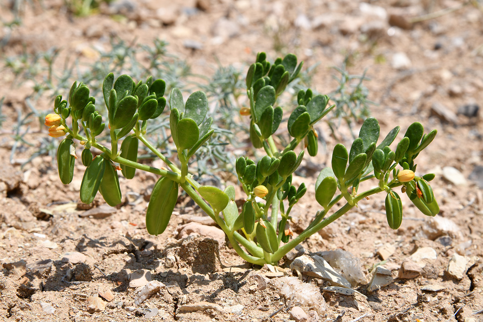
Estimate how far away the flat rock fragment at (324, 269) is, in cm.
63.5
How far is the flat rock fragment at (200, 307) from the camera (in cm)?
60.7
